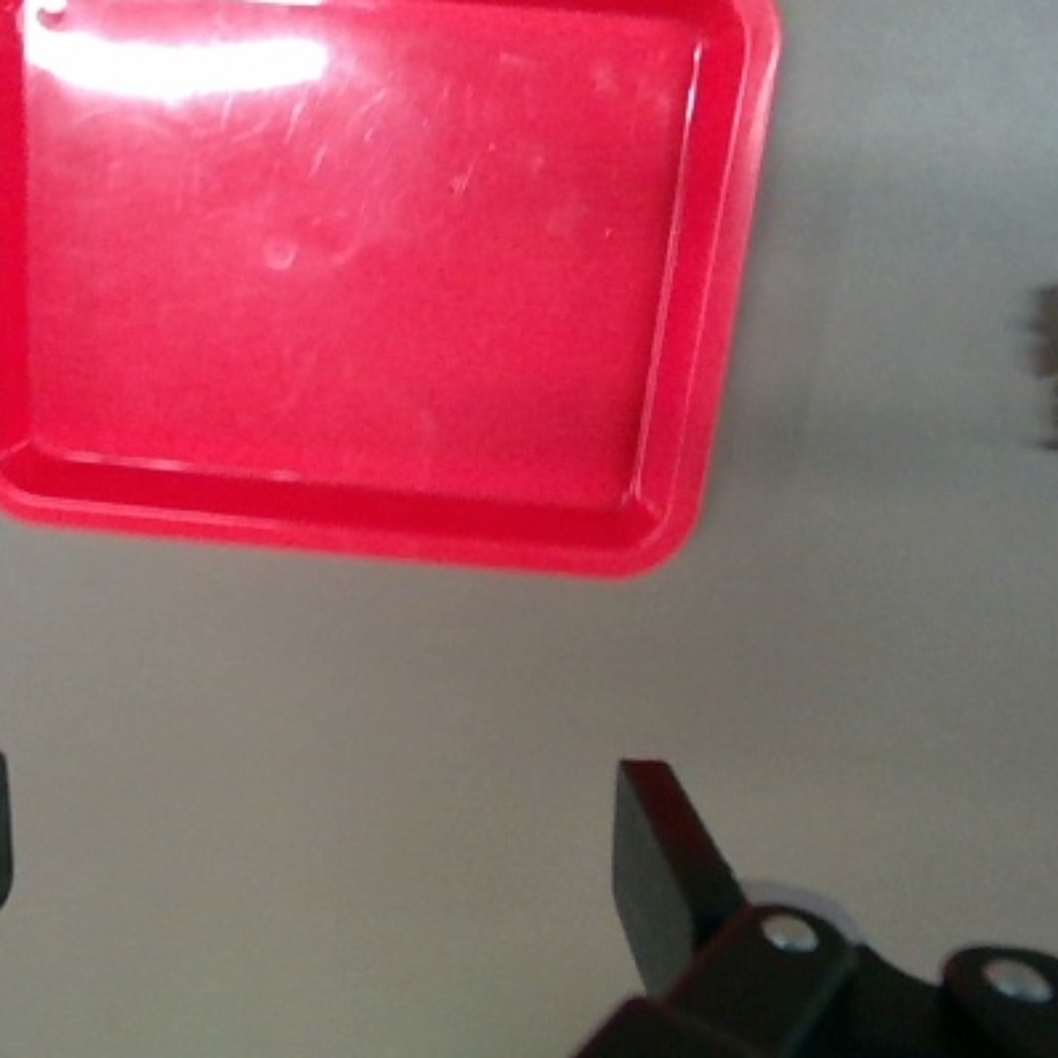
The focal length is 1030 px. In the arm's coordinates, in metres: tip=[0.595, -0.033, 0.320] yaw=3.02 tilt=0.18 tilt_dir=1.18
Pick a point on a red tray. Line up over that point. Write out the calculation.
Red tray: pixel (349, 221)
Going straight down, the gripper lands at: (388, 385)
Error right in the picture: about -0.016 m
Error up in the picture: about 0.075 m
Picture right, in the arm's axes = (cos(yaw), sin(yaw)) = (cos(3.02), sin(3.02)) = (-0.993, 0.121)
Picture up, in the arm's axes = (-sin(yaw), cos(yaw)) = (-0.121, -0.993)
Move = error right * picture right + error up * picture up = -0.016 * (-0.993, 0.121) + 0.075 * (-0.121, -0.993) = (0.007, -0.076) m
Target = tip + move = (0.595, -0.033) + (0.007, -0.076) = (0.602, -0.109) m
Length of the move = sqrt(0.007^2 + (-0.076)^2) = 0.076 m
Lined up to begin with (within 0.02 m)? 0.076 >= 0.02, so no
